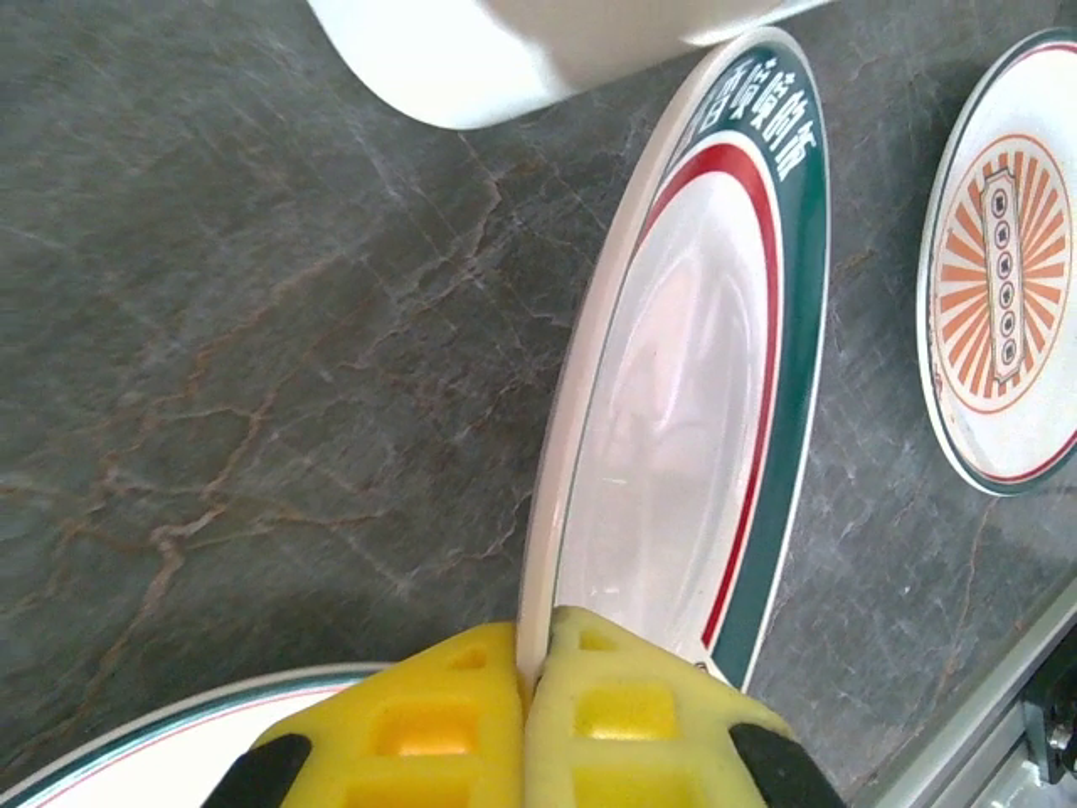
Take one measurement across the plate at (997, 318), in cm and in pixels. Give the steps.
Physical size ~ 16.1 cm
Opposite edges: (997, 63), (997, 494)
Size in pixels = 494 - 63 = 431 px
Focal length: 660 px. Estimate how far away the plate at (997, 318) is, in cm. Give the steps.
Depth = focal length * physical size / size in pixels = 660 * 16.1 / 431 = 24.7 cm
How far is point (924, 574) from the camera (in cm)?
28.2
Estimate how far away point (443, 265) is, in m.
0.15
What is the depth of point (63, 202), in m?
0.12
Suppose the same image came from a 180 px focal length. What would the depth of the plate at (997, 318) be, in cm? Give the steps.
Depth = focal length * physical size / size in pixels = 180 * 16.1 / 431 = 6.7 cm
